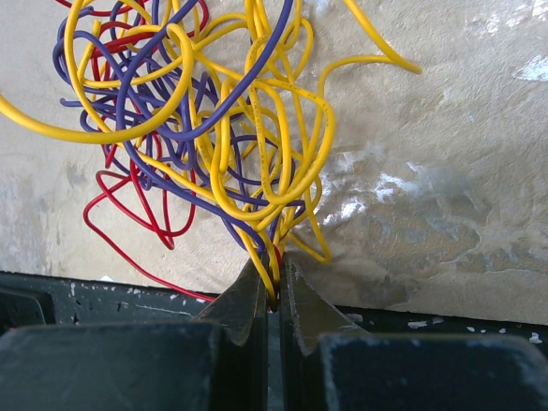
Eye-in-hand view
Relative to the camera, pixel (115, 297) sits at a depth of 23.1 centimeters.
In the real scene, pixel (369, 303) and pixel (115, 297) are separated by 16.8 centimeters, point to point.
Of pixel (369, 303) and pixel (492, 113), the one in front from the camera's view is pixel (492, 113).
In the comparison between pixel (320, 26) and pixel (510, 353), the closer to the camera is pixel (510, 353).
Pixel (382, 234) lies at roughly 12.6 centimeters from the camera.
